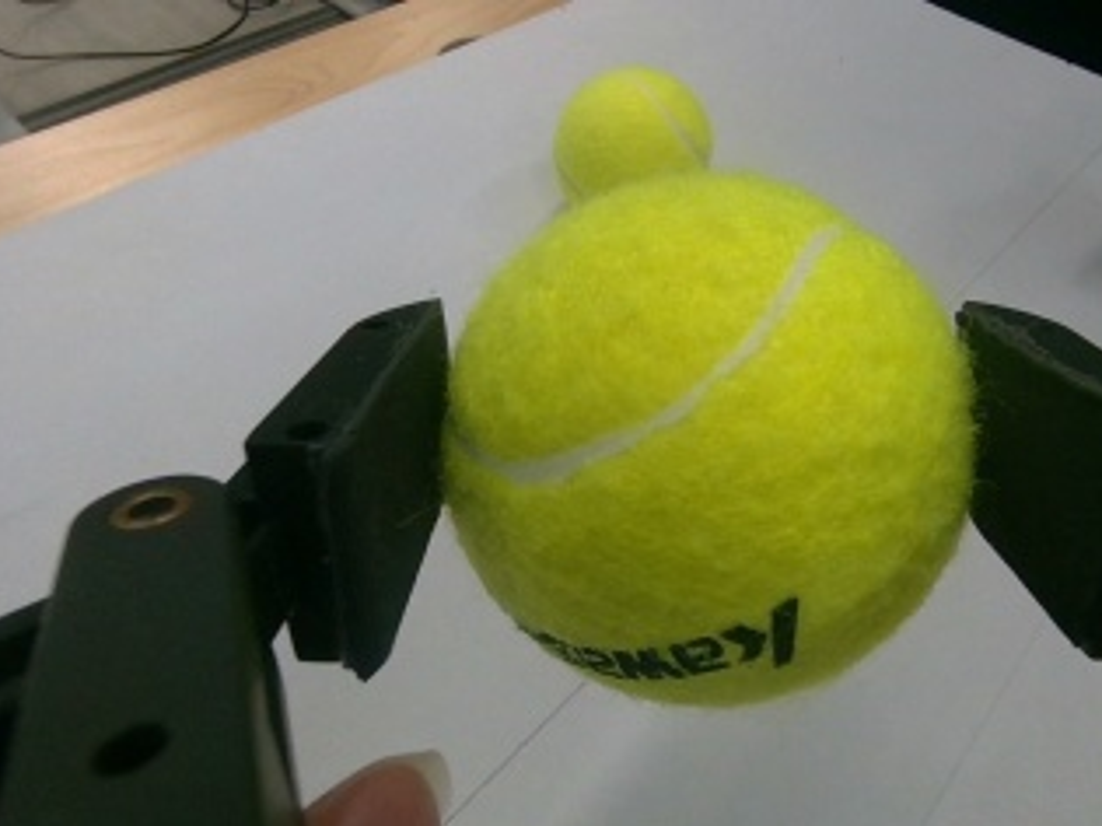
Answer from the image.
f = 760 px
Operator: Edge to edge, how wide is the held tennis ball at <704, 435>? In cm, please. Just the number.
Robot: 6.7
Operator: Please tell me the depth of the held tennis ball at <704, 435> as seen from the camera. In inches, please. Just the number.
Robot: 3.2
